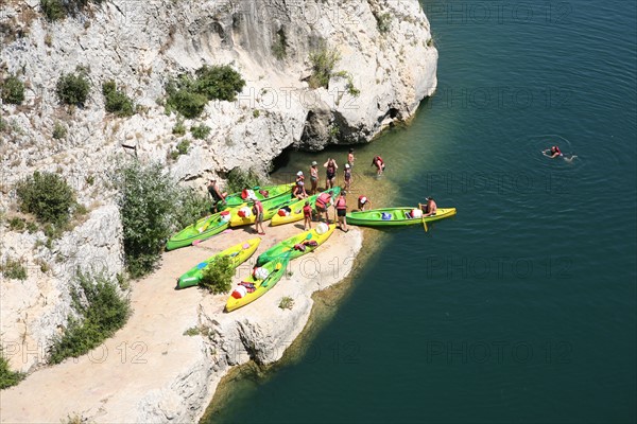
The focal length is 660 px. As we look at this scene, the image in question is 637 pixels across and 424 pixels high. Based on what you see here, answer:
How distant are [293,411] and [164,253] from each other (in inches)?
422

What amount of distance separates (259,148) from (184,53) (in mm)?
6398

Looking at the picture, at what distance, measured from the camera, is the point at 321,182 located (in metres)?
38.4

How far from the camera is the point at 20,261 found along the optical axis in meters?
26.1

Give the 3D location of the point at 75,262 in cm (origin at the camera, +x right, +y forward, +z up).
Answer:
(-1008, 2750, -209)

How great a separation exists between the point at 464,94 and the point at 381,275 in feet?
61.4

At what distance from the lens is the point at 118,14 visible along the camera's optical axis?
106 ft

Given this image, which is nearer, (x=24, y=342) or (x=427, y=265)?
(x=24, y=342)

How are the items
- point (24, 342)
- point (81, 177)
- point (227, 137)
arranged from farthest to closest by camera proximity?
point (227, 137) > point (81, 177) > point (24, 342)

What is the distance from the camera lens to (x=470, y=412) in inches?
1001

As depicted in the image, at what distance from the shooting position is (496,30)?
173 feet

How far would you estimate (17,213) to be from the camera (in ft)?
89.5

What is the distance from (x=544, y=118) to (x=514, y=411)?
2313 centimetres

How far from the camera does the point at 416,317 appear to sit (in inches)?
1169

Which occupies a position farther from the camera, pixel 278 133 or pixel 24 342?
pixel 278 133

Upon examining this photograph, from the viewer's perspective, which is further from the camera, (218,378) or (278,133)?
(278,133)

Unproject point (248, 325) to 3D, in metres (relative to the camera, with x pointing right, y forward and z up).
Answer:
(-2.90, 27.62, -4.76)

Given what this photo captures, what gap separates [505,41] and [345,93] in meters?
18.4

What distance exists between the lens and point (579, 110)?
4319 cm

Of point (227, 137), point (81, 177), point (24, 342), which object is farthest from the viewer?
point (227, 137)

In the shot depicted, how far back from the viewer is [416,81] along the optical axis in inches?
1706

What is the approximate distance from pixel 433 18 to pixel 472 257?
2876cm

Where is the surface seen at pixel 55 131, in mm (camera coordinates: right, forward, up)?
(-11790, 29703, 3596)
